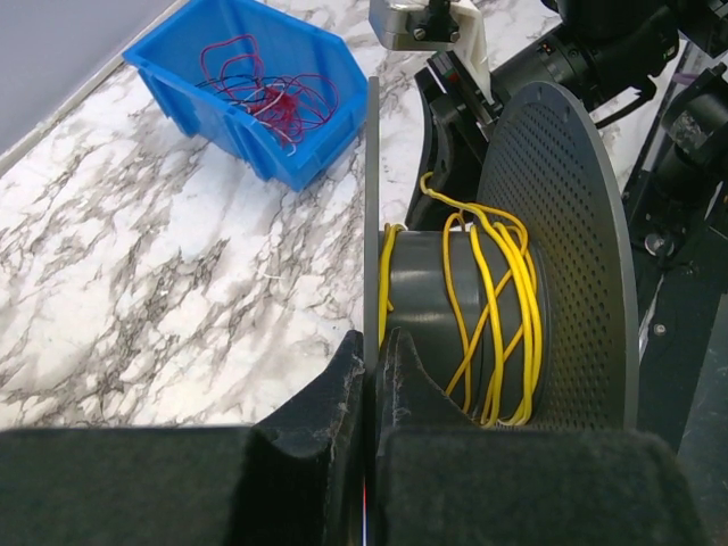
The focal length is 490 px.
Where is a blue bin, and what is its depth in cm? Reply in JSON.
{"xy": [302, 50], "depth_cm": 58.5}
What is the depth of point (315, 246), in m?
0.556
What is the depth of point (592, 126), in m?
0.142
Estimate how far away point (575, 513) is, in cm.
3.0
